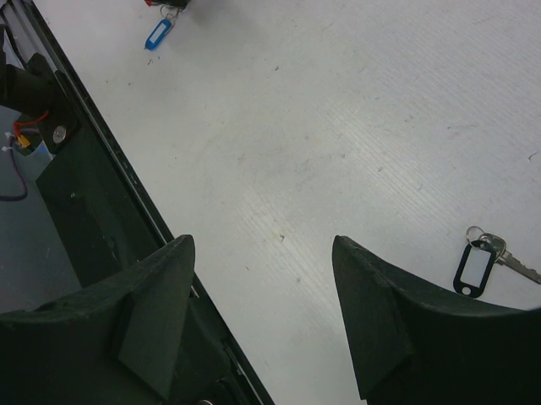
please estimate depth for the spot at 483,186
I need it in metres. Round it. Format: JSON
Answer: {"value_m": 0.27}
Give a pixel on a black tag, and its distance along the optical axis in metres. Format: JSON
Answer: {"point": [475, 263], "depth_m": 0.27}
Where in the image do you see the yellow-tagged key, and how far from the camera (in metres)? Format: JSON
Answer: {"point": null, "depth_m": null}
